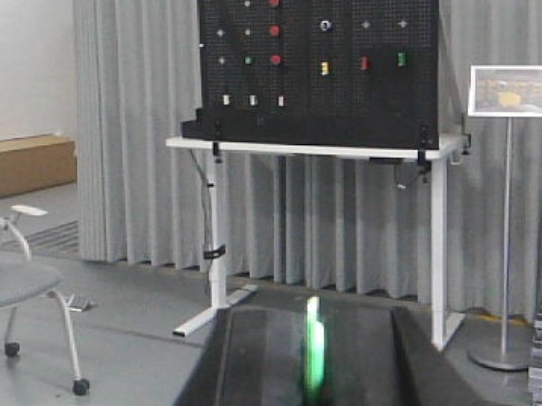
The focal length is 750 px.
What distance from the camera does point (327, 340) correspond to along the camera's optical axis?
0.104 metres

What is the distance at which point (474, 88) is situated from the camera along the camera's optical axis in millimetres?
2668

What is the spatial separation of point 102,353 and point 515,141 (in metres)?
1.886

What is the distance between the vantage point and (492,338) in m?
2.991

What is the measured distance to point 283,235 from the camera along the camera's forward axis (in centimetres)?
365.0

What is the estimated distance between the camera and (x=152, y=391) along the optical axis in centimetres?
267.1

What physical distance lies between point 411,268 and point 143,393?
134.8 cm

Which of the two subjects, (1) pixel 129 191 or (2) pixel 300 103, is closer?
(2) pixel 300 103

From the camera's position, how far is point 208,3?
113.49 inches

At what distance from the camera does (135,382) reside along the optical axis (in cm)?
274.4

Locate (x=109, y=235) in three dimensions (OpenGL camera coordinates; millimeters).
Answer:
(-875, -176, -4147)

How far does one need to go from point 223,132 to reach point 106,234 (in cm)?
146.1

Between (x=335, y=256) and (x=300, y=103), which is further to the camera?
(x=335, y=256)

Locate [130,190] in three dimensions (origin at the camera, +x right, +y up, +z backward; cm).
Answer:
(-74.7, 7.0, -405.1)

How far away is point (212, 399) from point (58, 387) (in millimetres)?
2822

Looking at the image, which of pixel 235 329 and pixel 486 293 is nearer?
pixel 235 329

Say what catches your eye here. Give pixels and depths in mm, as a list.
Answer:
- green spoon (314,356): 100 mm

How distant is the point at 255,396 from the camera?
0.307ft
